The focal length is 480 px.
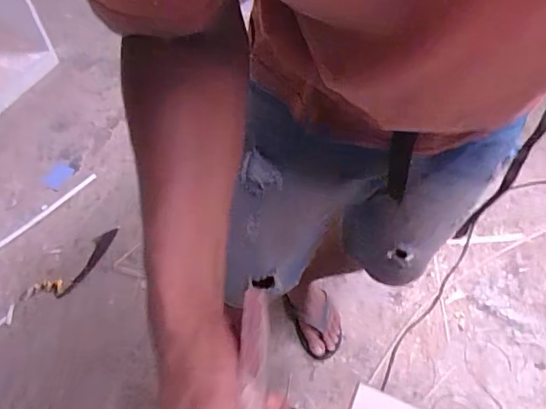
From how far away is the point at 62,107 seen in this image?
160.1 centimetres

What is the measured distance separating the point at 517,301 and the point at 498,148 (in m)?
0.83

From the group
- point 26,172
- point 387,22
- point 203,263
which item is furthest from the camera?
point 26,172

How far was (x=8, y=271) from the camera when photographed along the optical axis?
4.247 ft

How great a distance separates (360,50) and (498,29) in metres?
0.08

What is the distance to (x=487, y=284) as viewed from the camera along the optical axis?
1.25 metres

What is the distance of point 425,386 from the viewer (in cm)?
111.5

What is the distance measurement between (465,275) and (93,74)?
141.6cm

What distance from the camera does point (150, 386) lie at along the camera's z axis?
1141 millimetres

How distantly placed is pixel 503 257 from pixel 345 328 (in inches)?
18.91

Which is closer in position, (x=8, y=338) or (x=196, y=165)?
(x=196, y=165)

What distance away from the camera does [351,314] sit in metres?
1.21

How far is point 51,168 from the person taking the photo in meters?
1.46

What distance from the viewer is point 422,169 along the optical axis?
566 millimetres

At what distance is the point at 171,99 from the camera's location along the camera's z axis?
13.44 inches

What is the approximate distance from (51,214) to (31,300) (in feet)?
0.85

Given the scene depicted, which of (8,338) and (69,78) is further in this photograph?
(69,78)

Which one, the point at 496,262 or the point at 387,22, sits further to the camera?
the point at 496,262

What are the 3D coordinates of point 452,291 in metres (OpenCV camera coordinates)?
(0.466, 0.227, 1.237)

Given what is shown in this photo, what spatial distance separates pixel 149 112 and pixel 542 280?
124.6 cm

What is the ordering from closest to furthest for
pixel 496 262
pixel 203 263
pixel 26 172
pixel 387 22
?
pixel 387 22 < pixel 203 263 < pixel 496 262 < pixel 26 172

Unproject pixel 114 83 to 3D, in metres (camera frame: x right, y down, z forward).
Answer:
(-0.577, -0.442, 1.731)

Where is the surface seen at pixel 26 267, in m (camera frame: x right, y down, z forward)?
(-0.673, 0.173, 1.296)
